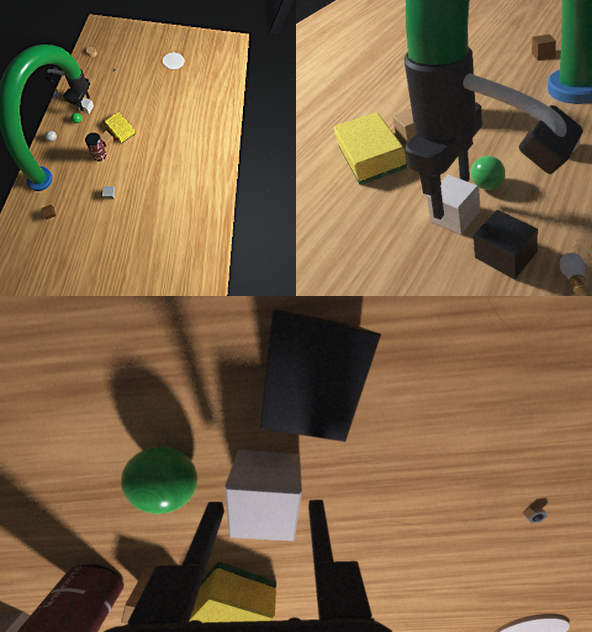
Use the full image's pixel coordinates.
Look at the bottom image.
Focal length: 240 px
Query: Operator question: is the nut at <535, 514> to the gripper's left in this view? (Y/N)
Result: N.
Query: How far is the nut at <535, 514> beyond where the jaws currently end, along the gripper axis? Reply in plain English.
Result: Along the gripper's pointing direction, the nut at <535, 514> lies ahead of the fingertips by 2.4cm.
